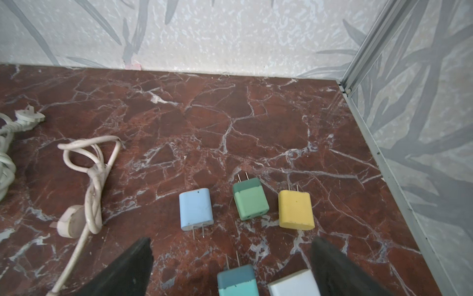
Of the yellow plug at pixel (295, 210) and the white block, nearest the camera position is the white block.
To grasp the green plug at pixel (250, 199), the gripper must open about 4.3 cm.
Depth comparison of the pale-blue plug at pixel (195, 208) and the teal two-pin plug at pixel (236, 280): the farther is the pale-blue plug.
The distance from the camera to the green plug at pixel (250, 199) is 23.0 cm.
